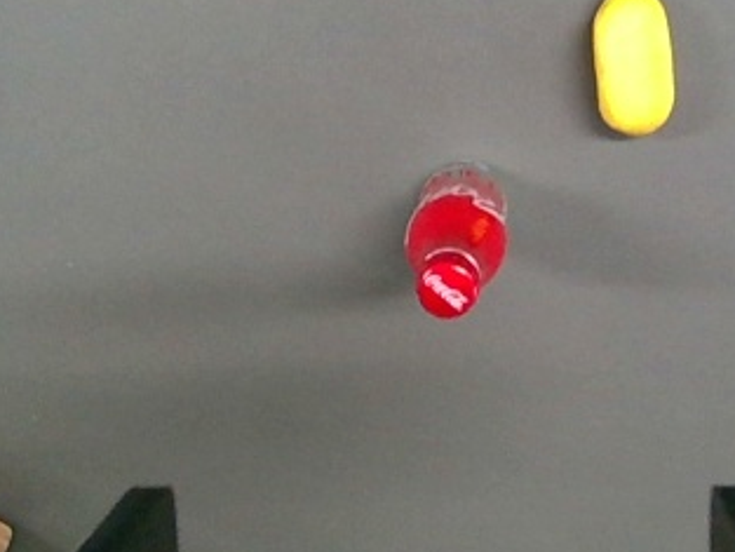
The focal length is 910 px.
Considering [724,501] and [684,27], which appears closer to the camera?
[724,501]

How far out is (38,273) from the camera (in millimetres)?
620

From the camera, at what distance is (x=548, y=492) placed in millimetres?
619

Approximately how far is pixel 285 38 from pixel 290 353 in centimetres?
20.4

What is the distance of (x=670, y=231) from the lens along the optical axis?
1.835 ft

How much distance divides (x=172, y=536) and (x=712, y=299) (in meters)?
0.49

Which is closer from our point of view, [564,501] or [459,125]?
[459,125]

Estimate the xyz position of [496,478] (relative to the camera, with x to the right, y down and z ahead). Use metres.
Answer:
(0.089, 0.136, 0.621)

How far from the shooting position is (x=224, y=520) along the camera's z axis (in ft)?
2.15

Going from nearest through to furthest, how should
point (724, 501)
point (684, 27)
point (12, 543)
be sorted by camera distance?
point (724, 501) < point (684, 27) < point (12, 543)

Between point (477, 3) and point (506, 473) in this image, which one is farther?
point (506, 473)

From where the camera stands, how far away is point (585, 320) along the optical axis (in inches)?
22.96

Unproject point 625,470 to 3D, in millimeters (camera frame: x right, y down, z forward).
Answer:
(175, 132, 609)

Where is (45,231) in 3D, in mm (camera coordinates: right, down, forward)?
(-204, -30, 611)

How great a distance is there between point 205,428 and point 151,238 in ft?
0.44

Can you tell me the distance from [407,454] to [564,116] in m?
0.25

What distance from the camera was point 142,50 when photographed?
22.44 inches

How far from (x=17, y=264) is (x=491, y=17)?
13.54 inches

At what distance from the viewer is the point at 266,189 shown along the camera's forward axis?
0.58 meters

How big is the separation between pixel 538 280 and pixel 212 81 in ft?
0.79

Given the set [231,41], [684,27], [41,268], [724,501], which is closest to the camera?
[724,501]

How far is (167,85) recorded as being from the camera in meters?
0.57

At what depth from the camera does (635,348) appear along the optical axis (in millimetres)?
584
